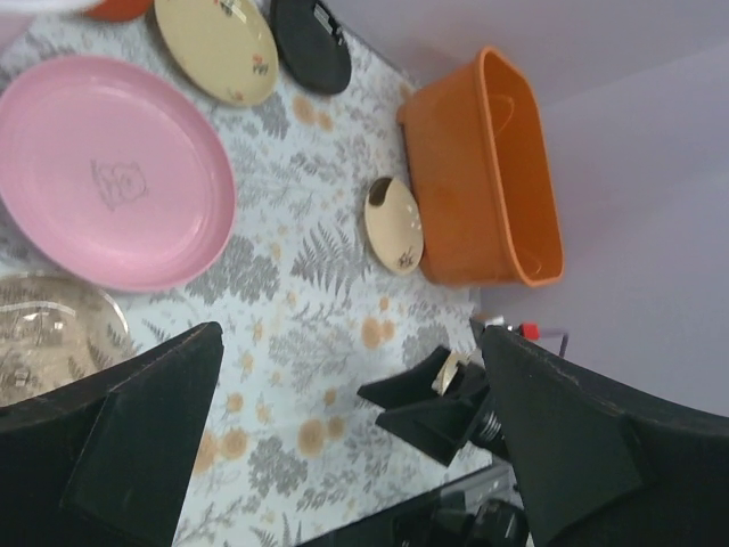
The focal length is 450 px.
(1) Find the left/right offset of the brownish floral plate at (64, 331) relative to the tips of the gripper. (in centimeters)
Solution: That's 22.3 centimeters to the left.
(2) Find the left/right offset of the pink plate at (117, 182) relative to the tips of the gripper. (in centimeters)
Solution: That's 20.7 centimeters to the left.
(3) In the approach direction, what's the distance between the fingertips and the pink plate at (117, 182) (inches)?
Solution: The pink plate at (117, 182) is 8.9 inches ahead.
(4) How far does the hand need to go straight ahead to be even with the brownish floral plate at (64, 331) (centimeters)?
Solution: About 10.2 centimeters along the axis.
